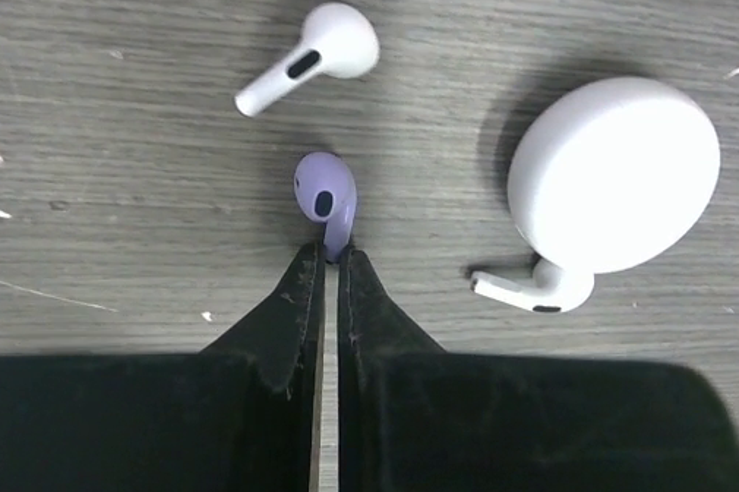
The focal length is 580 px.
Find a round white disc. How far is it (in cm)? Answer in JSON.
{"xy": [613, 173], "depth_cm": 12.8}
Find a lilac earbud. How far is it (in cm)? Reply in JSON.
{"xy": [324, 195], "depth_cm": 13.5}
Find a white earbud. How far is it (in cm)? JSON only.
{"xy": [313, 59], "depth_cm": 11.3}
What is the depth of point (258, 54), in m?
0.123
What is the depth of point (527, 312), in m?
0.170
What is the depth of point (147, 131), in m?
0.127
